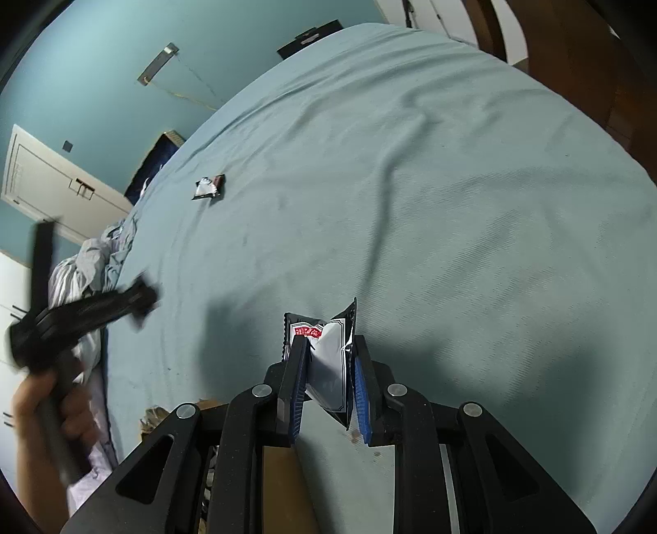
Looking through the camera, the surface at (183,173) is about 0.561 meters away.
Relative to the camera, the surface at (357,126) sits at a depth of 0.276 meters.
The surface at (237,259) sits 0.300 meters from the camera.
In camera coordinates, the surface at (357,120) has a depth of 0.280 meters.
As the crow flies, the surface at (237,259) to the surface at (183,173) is 0.460 meters.
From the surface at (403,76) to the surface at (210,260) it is 0.394 meters.
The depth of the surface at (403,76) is 0.274 meters.
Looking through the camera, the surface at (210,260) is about 0.331 meters away.
